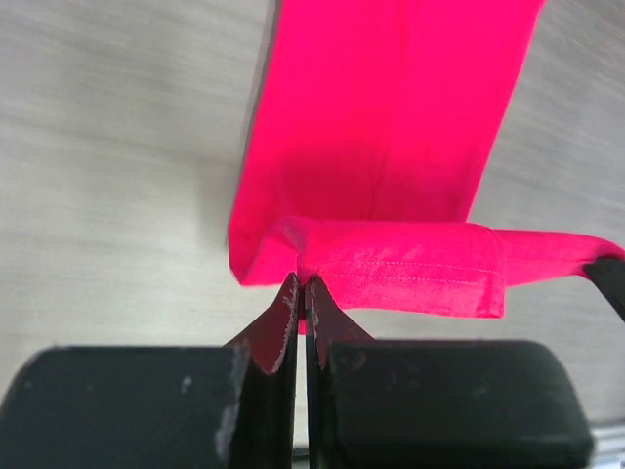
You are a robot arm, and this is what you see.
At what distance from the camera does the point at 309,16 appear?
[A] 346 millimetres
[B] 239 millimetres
B
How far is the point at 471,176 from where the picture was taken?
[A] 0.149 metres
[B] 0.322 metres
B
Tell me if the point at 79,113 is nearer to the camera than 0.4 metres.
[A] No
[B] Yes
B
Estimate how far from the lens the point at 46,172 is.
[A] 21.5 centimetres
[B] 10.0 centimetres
A
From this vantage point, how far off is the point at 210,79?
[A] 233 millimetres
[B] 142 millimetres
A
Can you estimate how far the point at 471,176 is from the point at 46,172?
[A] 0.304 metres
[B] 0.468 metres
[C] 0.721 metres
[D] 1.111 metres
A
